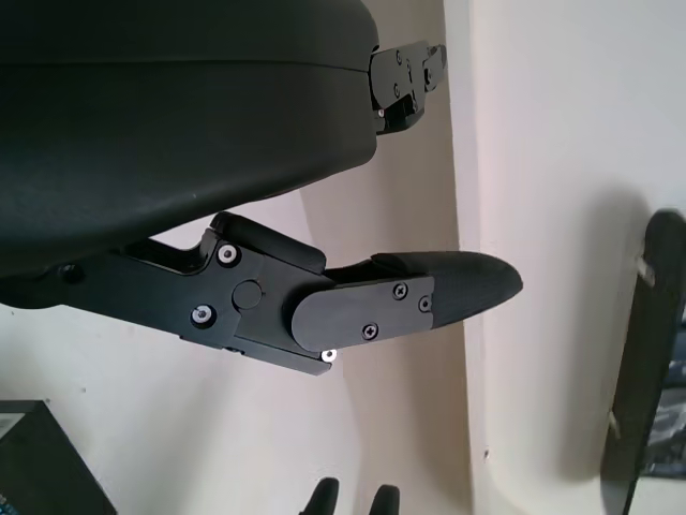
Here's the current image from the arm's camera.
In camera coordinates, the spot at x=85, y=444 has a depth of 27.0 cm.
